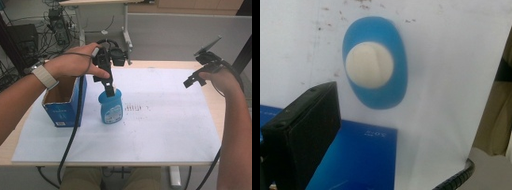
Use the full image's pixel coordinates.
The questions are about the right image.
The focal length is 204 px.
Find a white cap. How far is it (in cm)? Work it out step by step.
Position in the image: (369, 65)
Edge pixels: (346, 65), (394, 65)
Span in the image = 394 - 346 = 48 px
Actual span: about 3.1 cm
Distance from the camera = focal length * actual span / span in the image = 204 * 3.1 / 48 = 13.2 cm
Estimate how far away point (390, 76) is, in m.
0.138
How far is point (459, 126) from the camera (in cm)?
34.7
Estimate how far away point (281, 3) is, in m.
0.297
